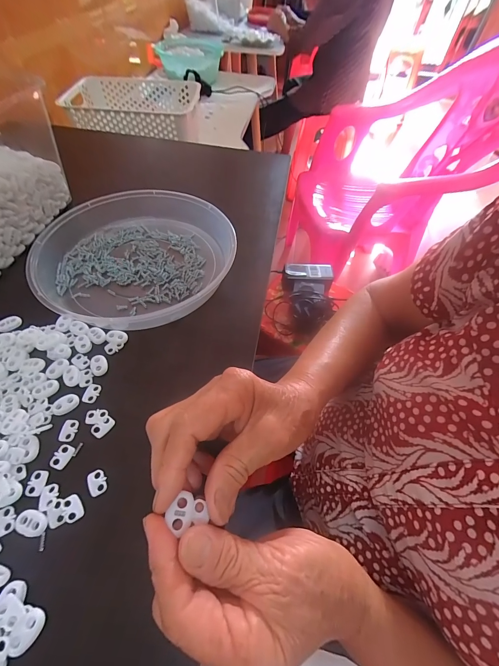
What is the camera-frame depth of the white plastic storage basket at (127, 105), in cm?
73.5
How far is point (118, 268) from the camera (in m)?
0.348
